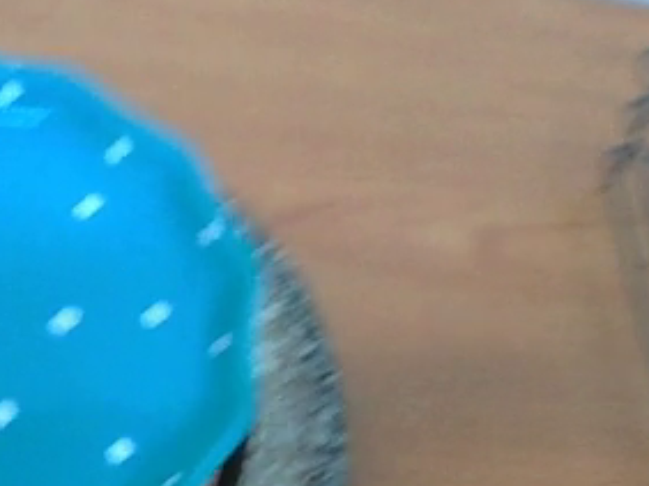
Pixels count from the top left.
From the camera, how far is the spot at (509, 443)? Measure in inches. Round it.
Close to 15 in.
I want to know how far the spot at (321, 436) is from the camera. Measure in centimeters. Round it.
The depth is 33 cm.
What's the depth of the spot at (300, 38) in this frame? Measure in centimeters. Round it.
Its depth is about 47 cm.
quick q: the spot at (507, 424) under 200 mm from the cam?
no
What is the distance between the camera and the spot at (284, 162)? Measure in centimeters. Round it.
Looks like 42 cm.
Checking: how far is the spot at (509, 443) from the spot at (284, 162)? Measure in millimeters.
Straight line: 161 mm.
